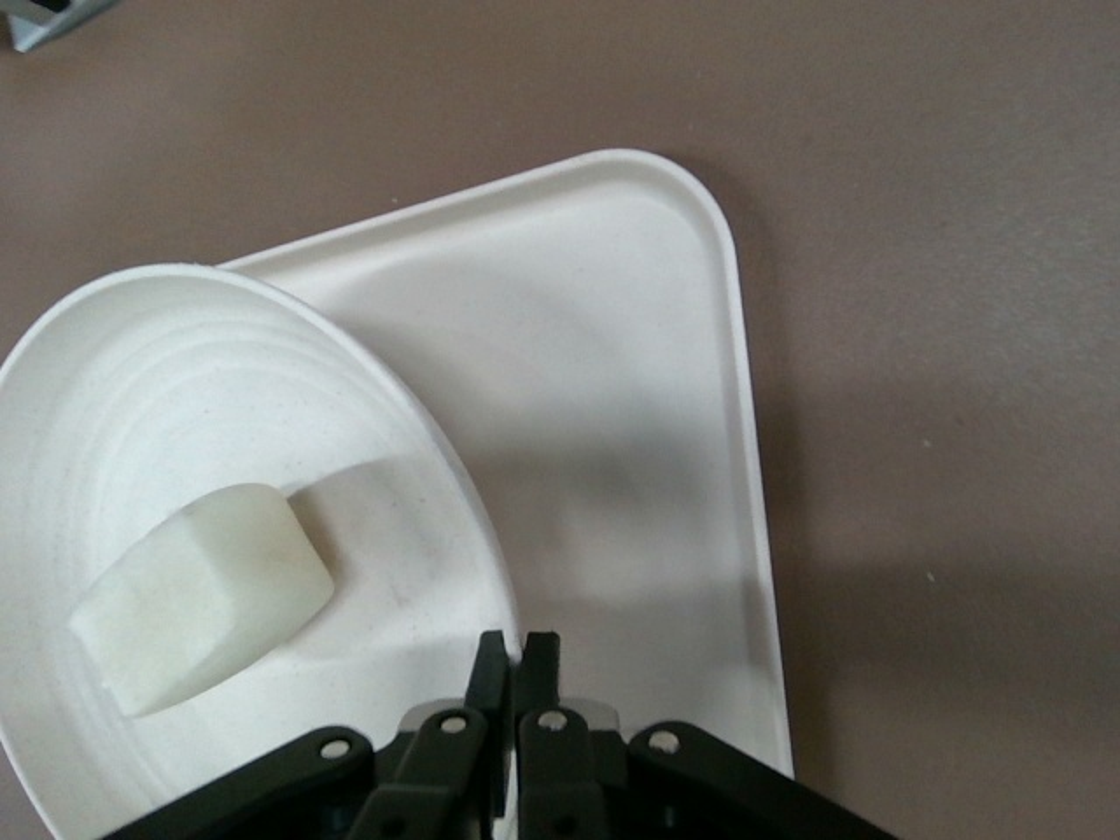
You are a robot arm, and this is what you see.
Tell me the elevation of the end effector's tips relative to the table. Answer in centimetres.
3.5 cm

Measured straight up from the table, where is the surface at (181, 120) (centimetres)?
0.0 cm

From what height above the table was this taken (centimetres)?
17.6 cm

